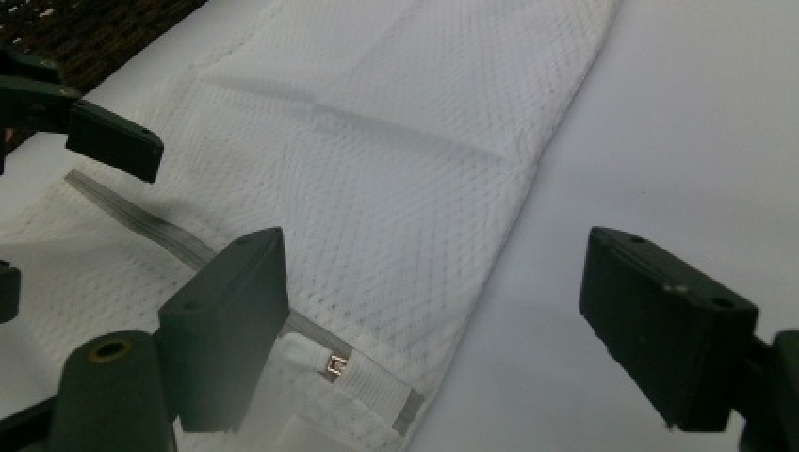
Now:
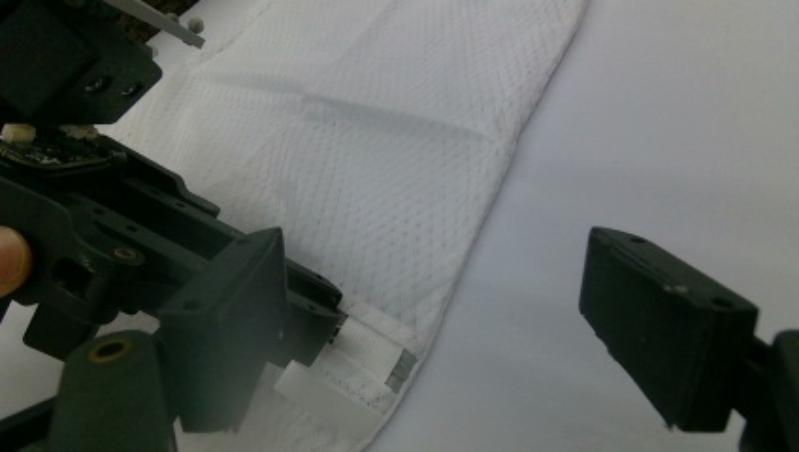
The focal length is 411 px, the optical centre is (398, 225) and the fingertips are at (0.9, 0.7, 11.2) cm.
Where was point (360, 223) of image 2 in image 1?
[370, 243]
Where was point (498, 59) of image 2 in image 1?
[519, 75]
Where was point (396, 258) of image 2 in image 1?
[408, 285]
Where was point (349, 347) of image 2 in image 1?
[354, 386]
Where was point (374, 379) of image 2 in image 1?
[381, 423]
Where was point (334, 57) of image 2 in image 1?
[347, 66]
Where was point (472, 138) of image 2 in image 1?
[490, 160]
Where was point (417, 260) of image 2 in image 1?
[430, 287]
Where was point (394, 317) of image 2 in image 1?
[403, 352]
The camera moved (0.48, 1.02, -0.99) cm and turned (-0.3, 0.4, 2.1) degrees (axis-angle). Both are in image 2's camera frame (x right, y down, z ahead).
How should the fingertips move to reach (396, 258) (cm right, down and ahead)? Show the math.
Same point in image 1: (408, 285)
Lens distortion: small
Corrected for the turn = (408, 285) rotated by (0.3, -0.4, -2.1) degrees = (407, 282)
Shift in y = 282 − 258 = 24 px
Pixels from centre = 282 − 225 = 57 px
Depth = (focal length × move down − pixels from centre × move ahead) / shift = (411 × 1.02 − 57 × (-0.99)) / 24 = (419.22 − (-56.43)) / 24 = 475.65 / 24 = 19.8 cm
Right of the camera = (x − centre x) × depth / focal length = (396 − 398) × 19.8 / 411 = -0.1 cm
Down from the camera = (y − centre y) × depth / focal length = (258 − 225) × 19.8 / 411 = 1.6 cm
Offset = (right, down, depth) − fingertips = (-0.1, 1.6, 19.8) − (0.9, 0.7, 11.2) = (-1.0, 0.9, 8.6) cm
If I closed now, would that point be between the fingertips? no
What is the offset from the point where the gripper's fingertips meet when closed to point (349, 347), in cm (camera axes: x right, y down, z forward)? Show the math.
Same point in image 1: (354, 386)
Lens distortion: small
Corrected for the turn = (354, 386) rotated by (0.3, -0.4, -2.1) degrees = (357, 385)
Shift in y = 385 − 347 = 38 px
Pixels from centre = 385 − 225 = 160 px
Depth = (focal length × move down − pixels from centre × move ahead) / shift = (411 × 1.02 − 160 × (-0.99)) / 38 = (419.22 − (-158.4)) / 38 = 577.62 / 38 = 15.2 cm
Right of the camera = (x − centre x) × depth / focal length = (349 − 398) × 15.2 / 411 = -1.8 cm
Down from the camera = (y − centre y) × depth / focal length = (347 − 225) × 15.2 / 411 = 4.5 cm
Offset = (right, down, depth) − fingertips = (-1.8, 4.5, 15.2) − (0.9, 0.7, 11.2) = (-2.7, 3.8, 4.0) cm
If I closed now, would that point be between the fingertips? no
